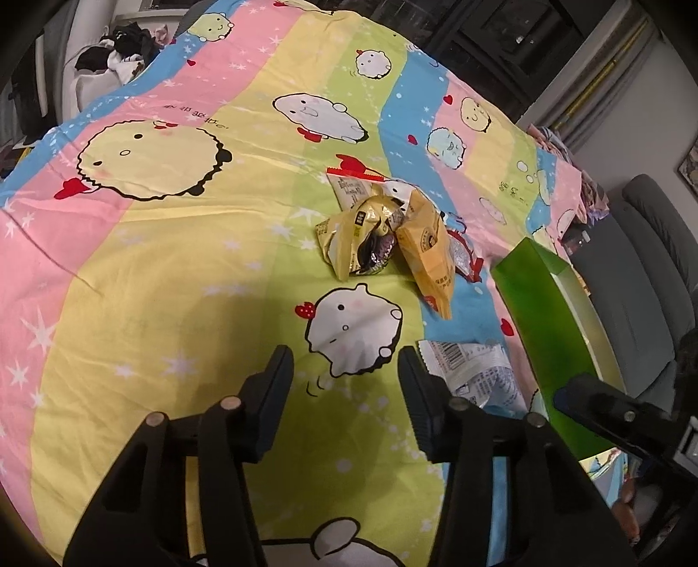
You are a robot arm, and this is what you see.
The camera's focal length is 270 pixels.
Question: What's the z-distance of the white snack packet at [476, 375] from the camera? I need it in mm. Return JSON.
Answer: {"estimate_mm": 150}

Question: What's the z-distance of pixel [224, 286] from the camera? I need it in mm. Return JSON.
Answer: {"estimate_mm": 144}

Question: What's the z-distance of the cartoon-print bedsheet at [175, 262] from the camera? I need it in mm. Return JSON.
Answer: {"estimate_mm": 134}

